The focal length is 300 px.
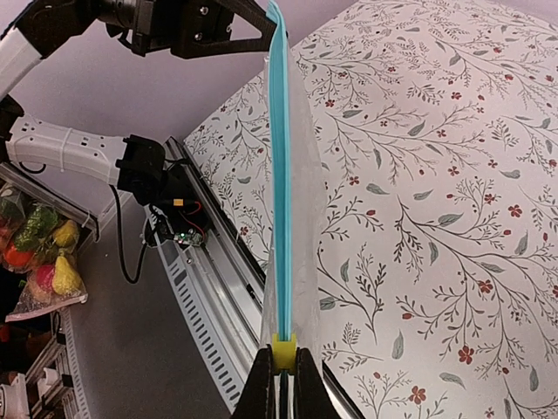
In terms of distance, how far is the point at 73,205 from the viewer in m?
0.601

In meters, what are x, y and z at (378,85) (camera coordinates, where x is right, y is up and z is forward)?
(0.162, 0.202, 0.443)

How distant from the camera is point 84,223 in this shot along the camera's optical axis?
62.6 cm

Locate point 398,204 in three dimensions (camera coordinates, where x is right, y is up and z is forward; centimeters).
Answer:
(14.3, 0.4, 34.2)

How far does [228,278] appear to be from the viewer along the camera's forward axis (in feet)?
1.326

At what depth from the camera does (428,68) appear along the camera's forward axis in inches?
16.24

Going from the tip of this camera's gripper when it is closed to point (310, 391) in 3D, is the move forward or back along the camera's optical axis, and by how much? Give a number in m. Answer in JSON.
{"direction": "back", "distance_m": 0.028}

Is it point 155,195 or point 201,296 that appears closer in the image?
point 201,296

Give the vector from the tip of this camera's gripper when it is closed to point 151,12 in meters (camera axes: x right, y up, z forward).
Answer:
(-0.090, 0.187, 0.068)

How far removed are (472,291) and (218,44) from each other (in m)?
0.329

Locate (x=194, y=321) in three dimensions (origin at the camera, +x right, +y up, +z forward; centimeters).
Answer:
(-12.3, -16.4, 39.5)

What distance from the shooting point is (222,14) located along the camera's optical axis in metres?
0.198

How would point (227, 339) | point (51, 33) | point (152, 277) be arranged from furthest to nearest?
point (152, 277)
point (227, 339)
point (51, 33)

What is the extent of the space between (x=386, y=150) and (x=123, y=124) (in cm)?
55.6

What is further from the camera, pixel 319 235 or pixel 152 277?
pixel 152 277

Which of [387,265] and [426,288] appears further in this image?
[387,265]

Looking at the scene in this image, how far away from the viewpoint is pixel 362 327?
11.68 inches

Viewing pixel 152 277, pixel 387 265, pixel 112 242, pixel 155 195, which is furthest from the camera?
pixel 112 242

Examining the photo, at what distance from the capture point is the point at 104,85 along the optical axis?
1.707 feet

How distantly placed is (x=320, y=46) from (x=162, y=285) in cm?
56.2

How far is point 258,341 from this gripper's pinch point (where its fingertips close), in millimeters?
273

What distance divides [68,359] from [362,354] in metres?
0.640

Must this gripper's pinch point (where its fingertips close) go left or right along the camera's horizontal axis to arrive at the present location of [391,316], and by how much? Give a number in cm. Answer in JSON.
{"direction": "right", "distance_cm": 11.7}

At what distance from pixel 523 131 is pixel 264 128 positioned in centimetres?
41.7

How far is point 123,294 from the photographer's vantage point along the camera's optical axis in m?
0.493

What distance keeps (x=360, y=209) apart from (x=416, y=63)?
0.289 m

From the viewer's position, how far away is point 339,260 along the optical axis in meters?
0.345
